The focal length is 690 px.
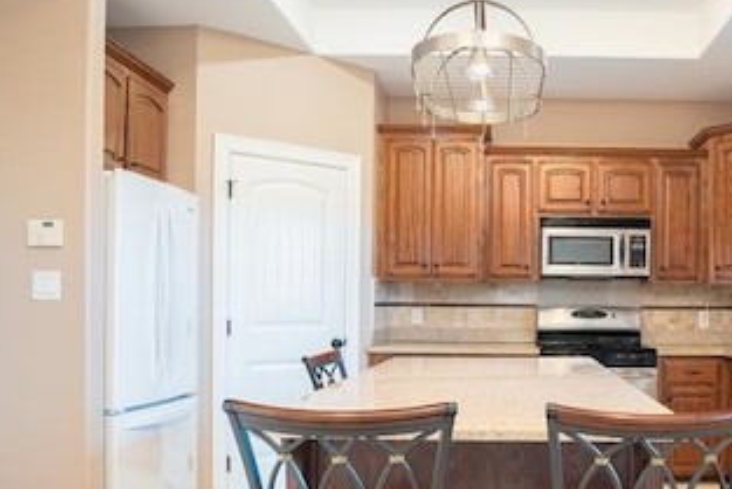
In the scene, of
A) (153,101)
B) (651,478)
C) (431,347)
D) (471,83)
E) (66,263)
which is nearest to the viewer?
(651,478)

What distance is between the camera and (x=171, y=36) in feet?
13.7

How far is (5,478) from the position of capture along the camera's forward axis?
10.2 feet

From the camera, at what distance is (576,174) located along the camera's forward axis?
466 centimetres

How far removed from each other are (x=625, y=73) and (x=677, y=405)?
7.13 ft

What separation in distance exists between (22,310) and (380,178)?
2.35 m

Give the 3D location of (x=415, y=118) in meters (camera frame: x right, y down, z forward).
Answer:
(0.40, -0.91, 5.21)

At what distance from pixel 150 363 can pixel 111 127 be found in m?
1.08

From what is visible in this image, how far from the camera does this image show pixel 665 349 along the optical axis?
421cm

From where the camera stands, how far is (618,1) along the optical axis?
3.95 metres

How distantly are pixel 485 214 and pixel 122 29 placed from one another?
235 cm

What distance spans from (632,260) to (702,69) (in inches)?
51.3

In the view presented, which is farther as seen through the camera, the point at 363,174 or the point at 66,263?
the point at 363,174

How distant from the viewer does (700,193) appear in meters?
4.43

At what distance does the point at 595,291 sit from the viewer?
4.81 m

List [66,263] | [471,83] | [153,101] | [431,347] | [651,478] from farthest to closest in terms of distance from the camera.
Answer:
[431,347], [153,101], [66,263], [471,83], [651,478]

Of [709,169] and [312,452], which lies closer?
[312,452]

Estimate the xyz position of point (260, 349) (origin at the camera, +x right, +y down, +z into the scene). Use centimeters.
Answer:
(-57, 62, 413)

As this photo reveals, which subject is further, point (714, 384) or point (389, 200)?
point (389, 200)

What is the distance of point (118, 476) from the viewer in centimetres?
316

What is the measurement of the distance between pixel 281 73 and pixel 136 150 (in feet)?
3.36

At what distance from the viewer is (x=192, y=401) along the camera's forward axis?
375 centimetres

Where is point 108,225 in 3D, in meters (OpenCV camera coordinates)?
(-1.04, -0.06, 3.22)
